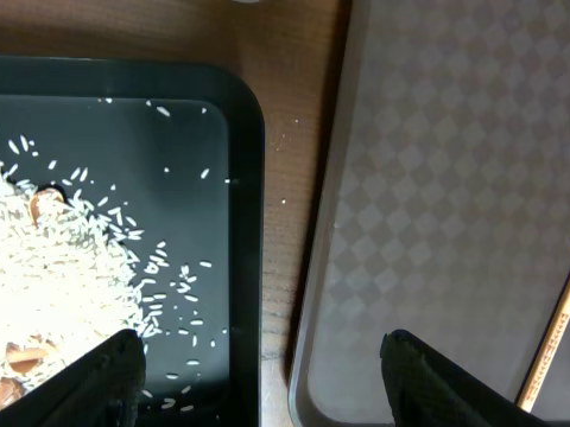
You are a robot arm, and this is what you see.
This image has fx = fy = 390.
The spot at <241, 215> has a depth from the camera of 0.189 m.
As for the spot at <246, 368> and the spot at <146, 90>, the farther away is the spot at <246, 368>.
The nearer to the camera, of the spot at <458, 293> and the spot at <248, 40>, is the spot at <248, 40>.
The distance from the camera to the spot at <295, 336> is 0.220 m.
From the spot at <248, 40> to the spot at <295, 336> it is 0.159 m.
